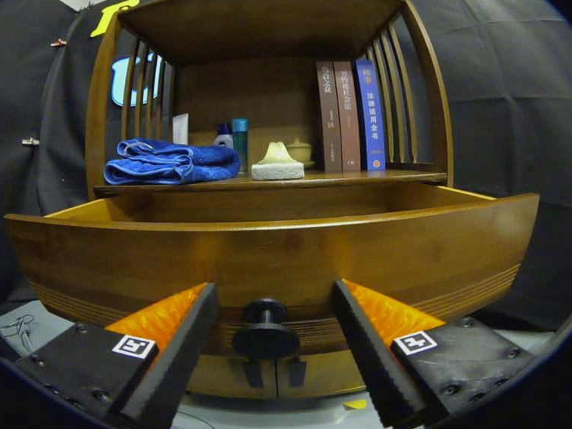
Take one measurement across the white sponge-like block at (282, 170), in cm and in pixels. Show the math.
Physical span ≈ 7.1 cm
Edge pixels: (251, 172), (303, 169)
Apparent span = √((303 − 251)² + (172 − 169)²) = 52 px
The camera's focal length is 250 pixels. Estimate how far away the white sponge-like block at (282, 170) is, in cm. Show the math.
Distance from the camera = focal length × physical span / apparent span = 250 × 7.1 / 52 = 34.1 cm
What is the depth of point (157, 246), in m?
0.14
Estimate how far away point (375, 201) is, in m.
0.38
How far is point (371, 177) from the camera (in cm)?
30.8
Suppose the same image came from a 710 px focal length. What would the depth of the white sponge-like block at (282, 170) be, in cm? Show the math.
Distance from the camera = focal length × physical span / apparent span = 710 × 7.1 / 52 = 96.9 cm
